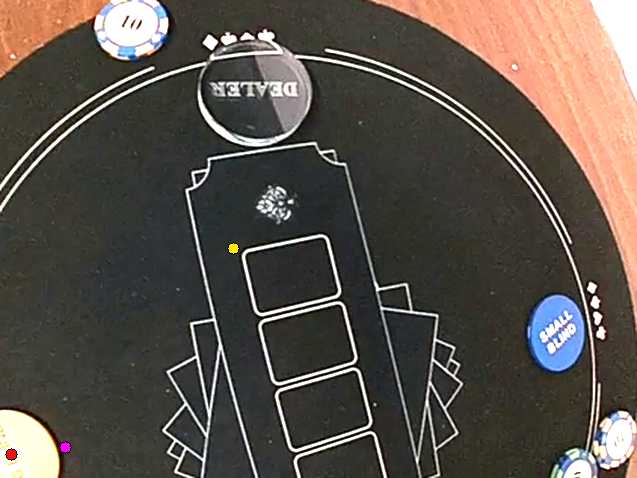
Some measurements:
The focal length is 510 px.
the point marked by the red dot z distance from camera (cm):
20
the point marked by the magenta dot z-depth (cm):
21
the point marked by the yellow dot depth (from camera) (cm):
25
